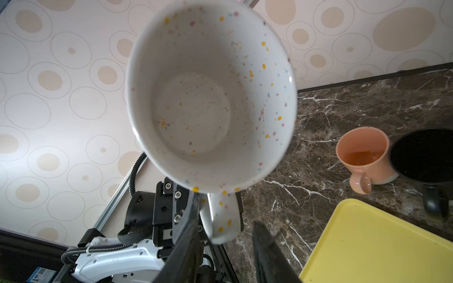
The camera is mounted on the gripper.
The left/right displacement of the orange mug seen at 364,144 relative to the tool tip is 324 millimetres to the right.
The gripper's remaining advance to be level with the orange mug seen at 364,144 is 258 millimetres.
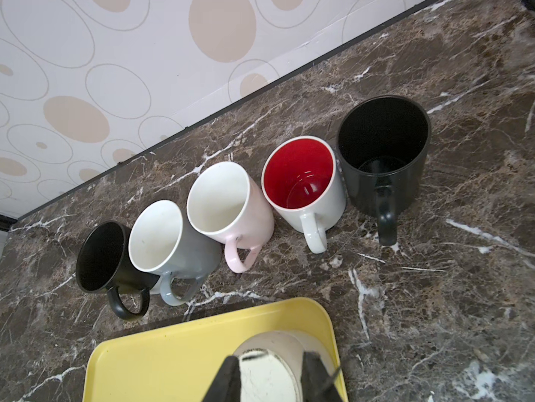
The left/right displacement of the pink-handled mug seen at 228,205 relative to the tool tip is 53 millimetres to the left.
The gripper's remaining advance to be level with the pink-handled mug seen at 228,205 is 240 millimetres.
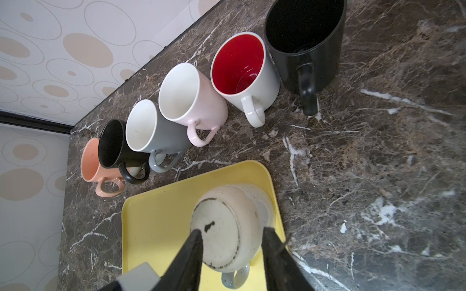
The left/right displacement of the black mug seen at 304,25 relative to the tool tip is 98 millimetres to the right.
The gripper's remaining advance to be level with the black mug seen at 304,25 is 195 millimetres.
